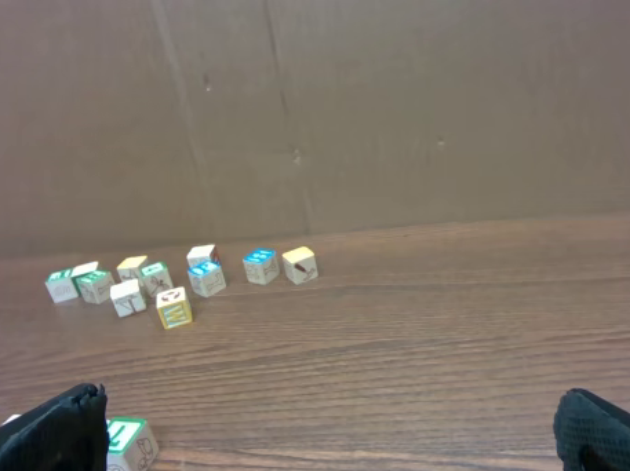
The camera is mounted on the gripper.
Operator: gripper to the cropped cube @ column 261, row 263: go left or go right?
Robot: left
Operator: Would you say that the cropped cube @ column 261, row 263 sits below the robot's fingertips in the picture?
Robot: no
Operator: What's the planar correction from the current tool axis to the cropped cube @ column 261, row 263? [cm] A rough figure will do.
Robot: 10 to the left and 17 down
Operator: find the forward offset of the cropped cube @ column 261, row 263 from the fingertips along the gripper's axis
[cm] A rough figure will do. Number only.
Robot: 40
